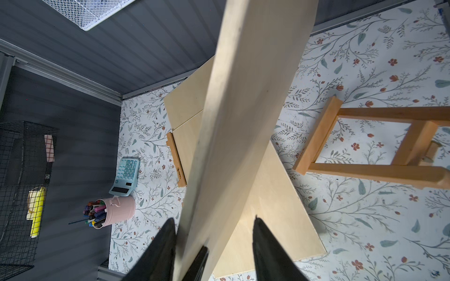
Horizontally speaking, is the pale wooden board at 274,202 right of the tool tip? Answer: Yes
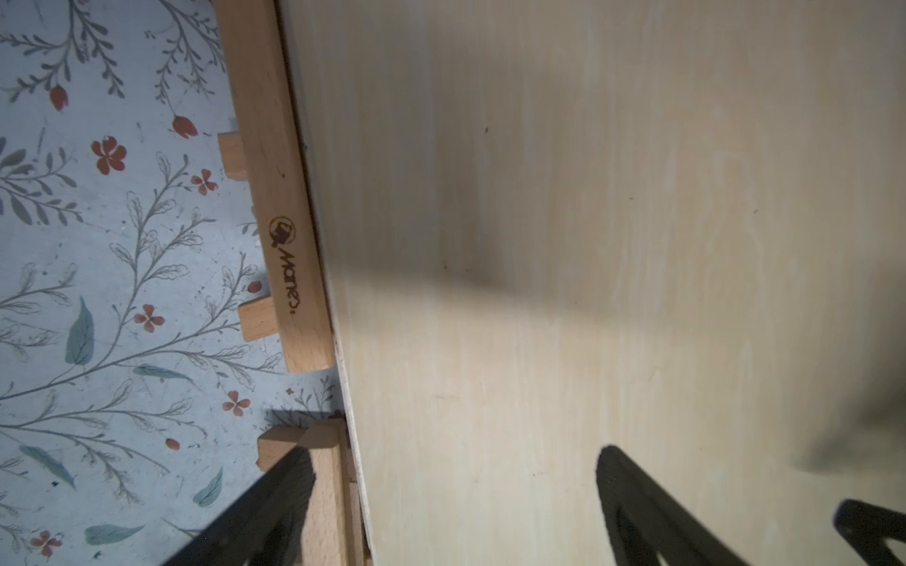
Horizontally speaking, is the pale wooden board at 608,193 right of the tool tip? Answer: Yes
